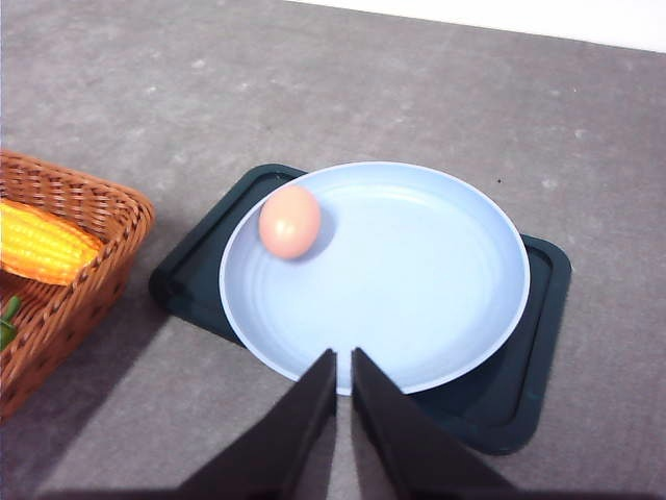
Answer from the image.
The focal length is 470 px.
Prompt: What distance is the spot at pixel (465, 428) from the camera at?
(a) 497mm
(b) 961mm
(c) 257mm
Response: (c)

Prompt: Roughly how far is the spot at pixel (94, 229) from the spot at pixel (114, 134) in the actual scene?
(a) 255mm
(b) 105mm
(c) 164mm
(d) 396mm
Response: (c)

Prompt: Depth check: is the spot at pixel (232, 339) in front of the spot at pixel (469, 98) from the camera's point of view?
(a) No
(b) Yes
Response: (b)

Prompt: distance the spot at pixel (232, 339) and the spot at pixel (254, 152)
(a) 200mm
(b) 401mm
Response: (a)

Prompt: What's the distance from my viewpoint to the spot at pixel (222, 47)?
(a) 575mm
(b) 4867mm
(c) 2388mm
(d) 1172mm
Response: (a)

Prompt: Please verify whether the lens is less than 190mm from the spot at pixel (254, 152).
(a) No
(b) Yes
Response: (a)

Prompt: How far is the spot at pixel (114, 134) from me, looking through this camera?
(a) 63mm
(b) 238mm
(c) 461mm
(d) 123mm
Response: (c)

